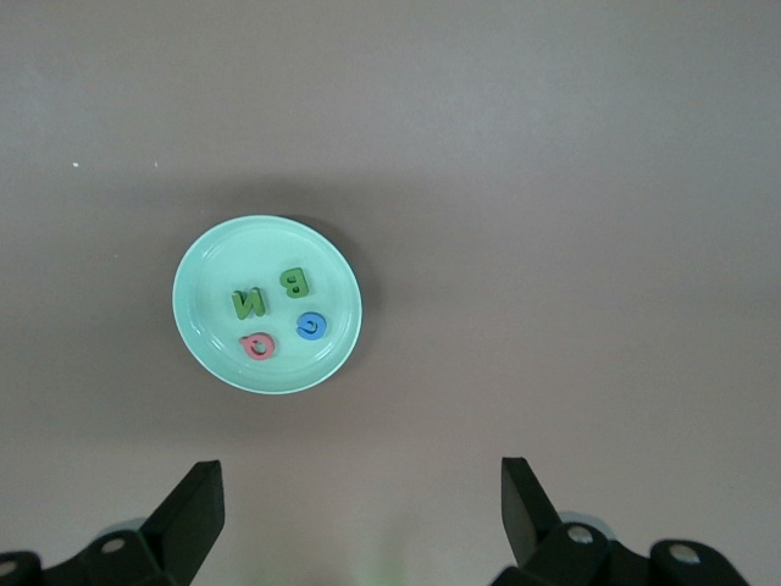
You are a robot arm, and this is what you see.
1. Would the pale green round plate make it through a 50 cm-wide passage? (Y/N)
Y
